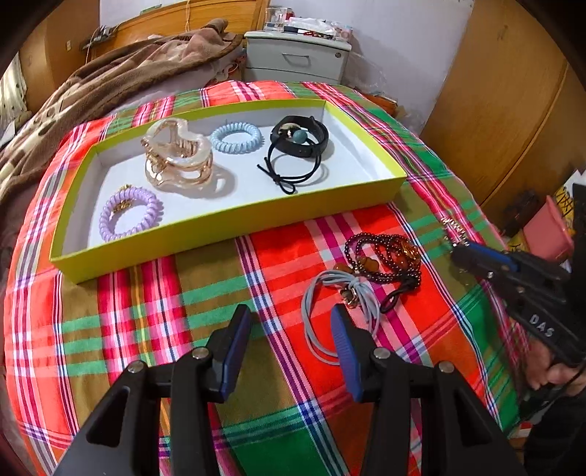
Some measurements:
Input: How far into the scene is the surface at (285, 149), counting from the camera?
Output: 0.20 m
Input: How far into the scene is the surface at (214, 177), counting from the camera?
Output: 0.18 m
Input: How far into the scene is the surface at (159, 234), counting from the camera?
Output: 0.11 m
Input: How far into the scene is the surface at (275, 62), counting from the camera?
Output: 0.64 m
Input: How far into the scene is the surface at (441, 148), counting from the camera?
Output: 0.90 m
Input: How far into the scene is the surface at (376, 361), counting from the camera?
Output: 0.07 m
